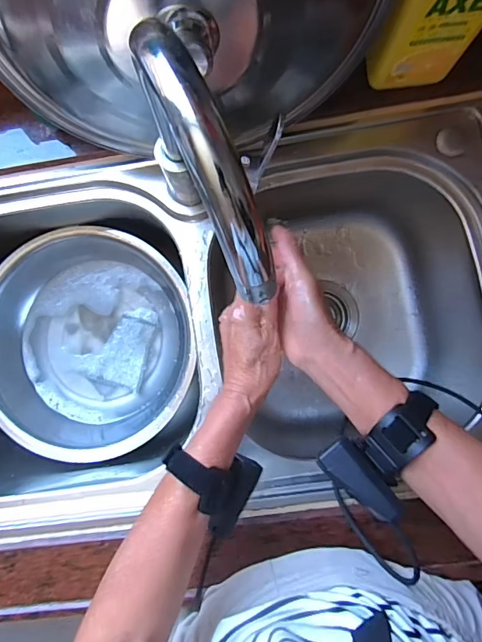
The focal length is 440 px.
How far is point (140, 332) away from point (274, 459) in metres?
0.29

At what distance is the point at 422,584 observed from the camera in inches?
16.29

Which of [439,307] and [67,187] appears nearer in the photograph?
[67,187]

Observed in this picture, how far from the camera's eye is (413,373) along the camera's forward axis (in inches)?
25.66

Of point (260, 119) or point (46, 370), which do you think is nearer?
point (260, 119)

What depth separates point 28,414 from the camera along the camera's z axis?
0.66m

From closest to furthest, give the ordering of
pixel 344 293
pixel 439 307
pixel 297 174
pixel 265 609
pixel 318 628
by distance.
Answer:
1. pixel 318 628
2. pixel 265 609
3. pixel 297 174
4. pixel 439 307
5. pixel 344 293

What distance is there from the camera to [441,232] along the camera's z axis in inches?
22.62

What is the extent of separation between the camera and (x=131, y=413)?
0.68m

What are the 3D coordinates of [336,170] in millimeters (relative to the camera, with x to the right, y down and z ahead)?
(114, -183, 519)

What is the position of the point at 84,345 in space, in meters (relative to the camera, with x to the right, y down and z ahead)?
(-0.254, 0.039, 0.691)

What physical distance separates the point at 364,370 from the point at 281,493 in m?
0.20

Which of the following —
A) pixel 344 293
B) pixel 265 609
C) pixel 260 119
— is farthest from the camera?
pixel 344 293

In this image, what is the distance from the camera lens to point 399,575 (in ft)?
1.36

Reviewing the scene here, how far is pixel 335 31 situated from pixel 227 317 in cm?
27.6

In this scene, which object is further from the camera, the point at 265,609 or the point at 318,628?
the point at 265,609

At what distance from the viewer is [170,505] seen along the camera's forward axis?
35.0cm

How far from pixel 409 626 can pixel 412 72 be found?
0.50m

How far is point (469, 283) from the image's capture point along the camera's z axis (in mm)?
540

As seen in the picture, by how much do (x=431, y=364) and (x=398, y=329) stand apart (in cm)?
6.6

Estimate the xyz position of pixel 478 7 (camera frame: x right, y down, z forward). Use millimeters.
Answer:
(198, -264, 361)

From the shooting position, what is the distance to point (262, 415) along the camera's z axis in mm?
682

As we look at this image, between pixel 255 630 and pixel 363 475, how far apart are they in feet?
0.47
